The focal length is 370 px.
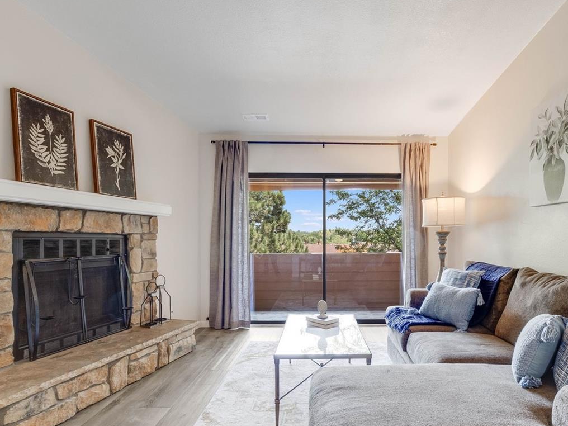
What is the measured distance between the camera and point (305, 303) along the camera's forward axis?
5.12m

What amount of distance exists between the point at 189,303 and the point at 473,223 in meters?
3.56

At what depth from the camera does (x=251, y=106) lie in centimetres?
418

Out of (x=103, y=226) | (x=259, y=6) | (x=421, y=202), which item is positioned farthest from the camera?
(x=421, y=202)

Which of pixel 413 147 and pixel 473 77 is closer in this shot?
pixel 473 77

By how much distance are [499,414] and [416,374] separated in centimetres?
44

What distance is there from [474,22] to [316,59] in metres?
1.19

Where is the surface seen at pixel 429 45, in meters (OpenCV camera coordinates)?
(1.11, -1.26, 2.81)

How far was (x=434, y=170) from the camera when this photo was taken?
495 cm

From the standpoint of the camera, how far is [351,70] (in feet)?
10.7

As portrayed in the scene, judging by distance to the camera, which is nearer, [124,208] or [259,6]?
[259,6]

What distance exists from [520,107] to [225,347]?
141 inches

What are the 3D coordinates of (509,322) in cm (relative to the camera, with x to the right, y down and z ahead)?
(148, 72, 223)

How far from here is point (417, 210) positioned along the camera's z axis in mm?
4823

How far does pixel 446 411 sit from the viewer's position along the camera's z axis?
3.92 ft

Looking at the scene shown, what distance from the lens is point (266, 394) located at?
8.60 ft

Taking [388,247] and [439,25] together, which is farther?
[388,247]

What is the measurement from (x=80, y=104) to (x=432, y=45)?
9.11 ft

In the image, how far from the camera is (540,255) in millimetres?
2515

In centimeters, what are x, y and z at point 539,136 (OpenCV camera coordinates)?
(184, -54, 252)

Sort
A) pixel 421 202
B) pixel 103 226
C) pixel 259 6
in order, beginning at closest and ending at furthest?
pixel 259 6, pixel 103 226, pixel 421 202

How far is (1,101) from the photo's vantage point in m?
2.58

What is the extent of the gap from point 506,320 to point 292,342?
1.45 metres
